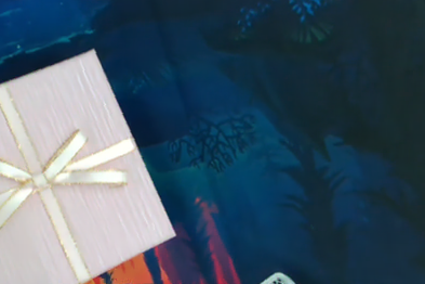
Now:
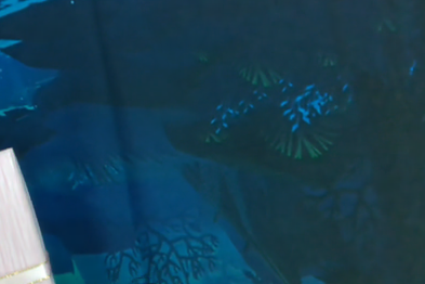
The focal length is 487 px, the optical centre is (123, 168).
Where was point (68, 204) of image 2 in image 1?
[131, 106]
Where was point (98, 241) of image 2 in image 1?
[160, 132]
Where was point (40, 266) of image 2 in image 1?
[128, 139]
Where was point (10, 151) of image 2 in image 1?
[93, 51]
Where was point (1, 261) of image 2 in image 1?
[100, 138]
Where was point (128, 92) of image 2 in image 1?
[168, 9]
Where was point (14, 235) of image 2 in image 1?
[107, 116]
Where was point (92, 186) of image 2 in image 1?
[149, 89]
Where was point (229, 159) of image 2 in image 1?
[256, 51]
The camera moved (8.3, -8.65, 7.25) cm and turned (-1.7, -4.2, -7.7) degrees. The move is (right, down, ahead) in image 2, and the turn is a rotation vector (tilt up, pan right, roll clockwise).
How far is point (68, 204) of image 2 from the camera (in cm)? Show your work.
In image 1: (131, 106)
Lens distortion: small
Without the rotation = (131, 106) rotated by (1.7, 4.2, 7.7) degrees = (176, 95)
Shift in y = 95 − 204 = -109 px
Pixels from centre = 95 − 168 = -73 px
Depth = (focal length × move down − pixels from centre × move ahead) ÷ shift = (487 × (-8.65) − (-73) × 7.25) ÷ (-109) = (-4212.55 − (-529.25)) ÷ (-109) = -3683.3 ÷ (-109) = 33.8 cm
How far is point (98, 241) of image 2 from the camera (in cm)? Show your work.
In image 1: (160, 132)
Lens distortion: small
Without the rotation = (160, 132) rotated by (1.7, 4.2, 7.7) degrees = (202, 125)
Shift in y = 125 − 241 = -116 px
Pixels from centre = 125 − 168 = -43 px
Depth = (focal length × move down − pixels from centre × move ahead) ÷ shift = (487 × (-8.65) − (-43) × 7.25) ÷ (-116) = (-4212.55 − (-311.75)) ÷ (-116) = -3900.8 ÷ (-116) = 33.6 cm
